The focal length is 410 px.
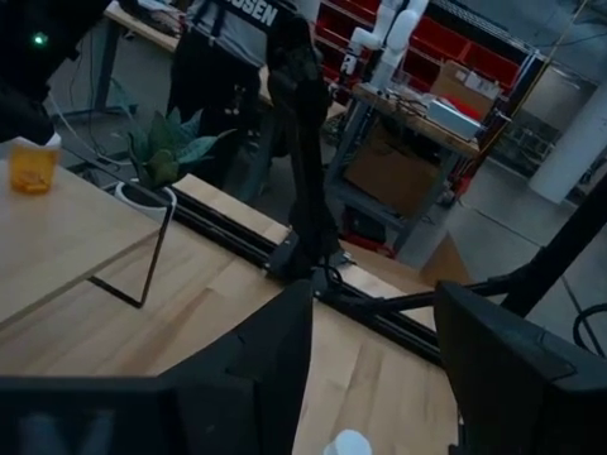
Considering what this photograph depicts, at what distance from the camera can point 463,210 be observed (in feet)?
15.396

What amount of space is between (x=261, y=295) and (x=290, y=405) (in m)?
0.670

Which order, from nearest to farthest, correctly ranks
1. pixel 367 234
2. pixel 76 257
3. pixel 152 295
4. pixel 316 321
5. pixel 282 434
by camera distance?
pixel 282 434, pixel 76 257, pixel 152 295, pixel 316 321, pixel 367 234

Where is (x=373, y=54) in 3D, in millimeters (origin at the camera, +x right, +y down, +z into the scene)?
(419, -1022, 2397)

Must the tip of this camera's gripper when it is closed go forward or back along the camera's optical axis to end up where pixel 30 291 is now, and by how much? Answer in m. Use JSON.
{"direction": "forward", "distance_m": 0.279}

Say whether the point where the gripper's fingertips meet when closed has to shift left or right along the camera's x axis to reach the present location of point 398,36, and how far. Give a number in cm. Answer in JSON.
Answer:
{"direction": "right", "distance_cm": 50.4}

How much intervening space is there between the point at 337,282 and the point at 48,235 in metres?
0.503

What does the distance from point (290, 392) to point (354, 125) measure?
260.6 centimetres

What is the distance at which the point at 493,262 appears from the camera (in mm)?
3734

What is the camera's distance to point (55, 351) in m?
0.508

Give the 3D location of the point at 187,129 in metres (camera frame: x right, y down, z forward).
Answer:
(-0.188, -0.161, 0.694)

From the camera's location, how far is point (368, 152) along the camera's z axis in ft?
8.751

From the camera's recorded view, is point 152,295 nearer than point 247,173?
Yes

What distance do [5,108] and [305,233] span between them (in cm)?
46.5

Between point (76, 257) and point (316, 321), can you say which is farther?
point (316, 321)

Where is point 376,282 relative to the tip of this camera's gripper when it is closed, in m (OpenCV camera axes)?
(0.147, 0.105, 0.814)

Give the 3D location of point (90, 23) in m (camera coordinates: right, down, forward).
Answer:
(-0.182, -0.176, 0.369)

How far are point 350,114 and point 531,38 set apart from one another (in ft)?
12.572

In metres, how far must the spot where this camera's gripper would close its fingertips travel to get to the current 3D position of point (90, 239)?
0.440

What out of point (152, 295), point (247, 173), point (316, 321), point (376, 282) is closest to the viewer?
point (152, 295)

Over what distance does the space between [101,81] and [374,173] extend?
6.792 ft

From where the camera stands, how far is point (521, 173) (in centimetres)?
555.4

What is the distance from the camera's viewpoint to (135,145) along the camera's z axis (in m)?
0.661

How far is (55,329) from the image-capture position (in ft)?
1.750

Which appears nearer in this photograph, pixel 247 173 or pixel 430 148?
pixel 430 148

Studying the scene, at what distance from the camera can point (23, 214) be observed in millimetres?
461

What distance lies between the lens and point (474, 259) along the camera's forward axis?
3621mm
